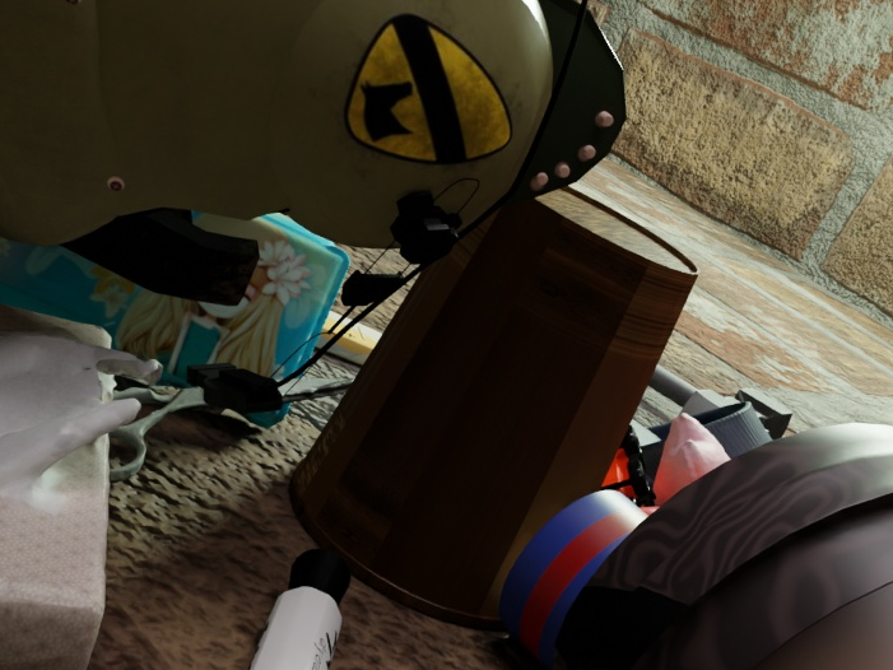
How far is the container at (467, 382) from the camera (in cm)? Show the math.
Opposite edges: (615, 209), (375, 589)
Physical size ≈ 19.8 cm
Size in pixels = √((615 − 375)² + (589 − 209)²) = 449 px
Focal length ≈ 1170 px
Distance from the camera = focal length × physical size / size in pixels = 1170 × 19.8 / 449 = 51.6 cm
